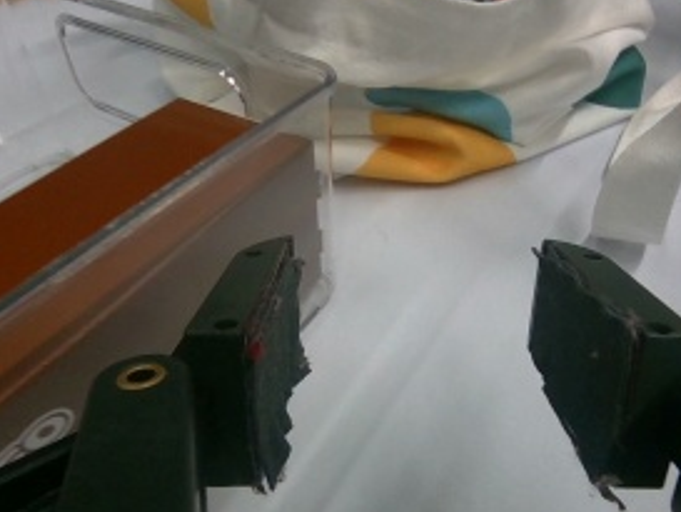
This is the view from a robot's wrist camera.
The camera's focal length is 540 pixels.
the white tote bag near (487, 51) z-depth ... 19.8 centimeters
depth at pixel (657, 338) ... 6.8 centimeters
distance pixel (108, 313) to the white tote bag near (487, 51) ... 16.0 centimeters
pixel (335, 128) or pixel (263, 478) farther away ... Pixel (335, 128)
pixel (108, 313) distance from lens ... 10.5 centimeters
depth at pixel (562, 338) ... 8.9 centimeters
